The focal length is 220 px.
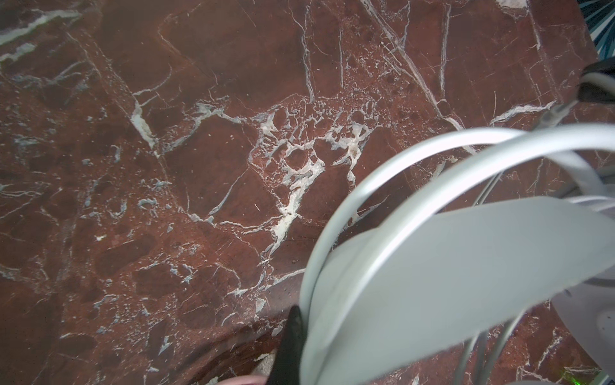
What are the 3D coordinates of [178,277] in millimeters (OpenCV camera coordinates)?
(-126, 78, 211)

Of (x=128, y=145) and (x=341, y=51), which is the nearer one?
(x=128, y=145)

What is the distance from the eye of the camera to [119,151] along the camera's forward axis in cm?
20.6

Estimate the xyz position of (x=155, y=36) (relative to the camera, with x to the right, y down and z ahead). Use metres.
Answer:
(-0.153, -0.146, 0.217)

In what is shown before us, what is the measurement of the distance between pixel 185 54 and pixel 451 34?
33.4 cm

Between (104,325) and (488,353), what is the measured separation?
0.436 metres

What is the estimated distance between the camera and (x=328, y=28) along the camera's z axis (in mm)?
255

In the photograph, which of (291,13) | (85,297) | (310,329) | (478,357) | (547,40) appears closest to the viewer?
(310,329)

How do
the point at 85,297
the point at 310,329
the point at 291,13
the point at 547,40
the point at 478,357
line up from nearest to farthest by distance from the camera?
1. the point at 310,329
2. the point at 85,297
3. the point at 291,13
4. the point at 478,357
5. the point at 547,40

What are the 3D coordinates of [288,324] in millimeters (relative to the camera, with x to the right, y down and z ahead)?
(-7, 46, 80)

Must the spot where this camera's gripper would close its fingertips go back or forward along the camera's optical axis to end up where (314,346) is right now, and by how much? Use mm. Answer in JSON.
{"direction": "back", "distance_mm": 35}

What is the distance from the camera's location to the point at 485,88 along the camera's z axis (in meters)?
0.297

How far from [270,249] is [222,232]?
0.051 meters

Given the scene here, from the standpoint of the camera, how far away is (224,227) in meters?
0.222

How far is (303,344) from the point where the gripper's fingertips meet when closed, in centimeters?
2.3

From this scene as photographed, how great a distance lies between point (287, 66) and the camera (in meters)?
0.243

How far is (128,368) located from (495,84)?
529 mm

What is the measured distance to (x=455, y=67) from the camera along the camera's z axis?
288 millimetres

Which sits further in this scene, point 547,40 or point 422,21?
point 547,40

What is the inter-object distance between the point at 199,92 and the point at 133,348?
0.239 meters

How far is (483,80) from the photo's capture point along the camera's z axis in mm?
297

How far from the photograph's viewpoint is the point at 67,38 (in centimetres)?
20.2

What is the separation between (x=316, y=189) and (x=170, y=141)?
0.156 m

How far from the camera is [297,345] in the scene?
71 mm

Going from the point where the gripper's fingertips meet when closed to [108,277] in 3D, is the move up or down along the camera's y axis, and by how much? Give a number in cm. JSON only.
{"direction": "down", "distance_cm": 2.3}

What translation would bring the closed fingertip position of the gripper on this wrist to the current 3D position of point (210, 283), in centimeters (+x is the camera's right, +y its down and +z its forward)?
(-9.6, 3.5, 12.3)

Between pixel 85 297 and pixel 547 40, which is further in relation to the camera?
pixel 547 40
